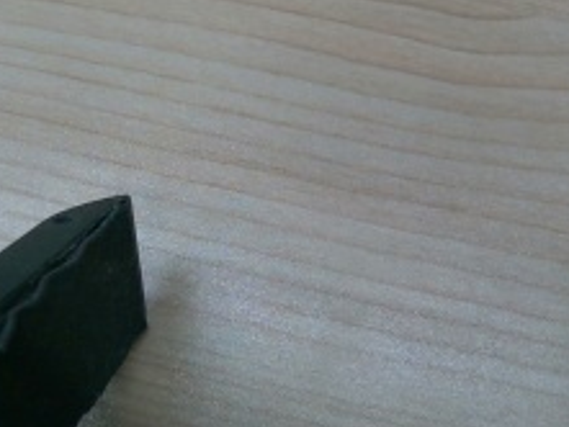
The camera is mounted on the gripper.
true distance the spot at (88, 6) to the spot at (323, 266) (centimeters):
8.3
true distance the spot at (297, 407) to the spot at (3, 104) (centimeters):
8.6
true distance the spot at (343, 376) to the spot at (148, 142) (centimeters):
5.9
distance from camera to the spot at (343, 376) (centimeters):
9.1
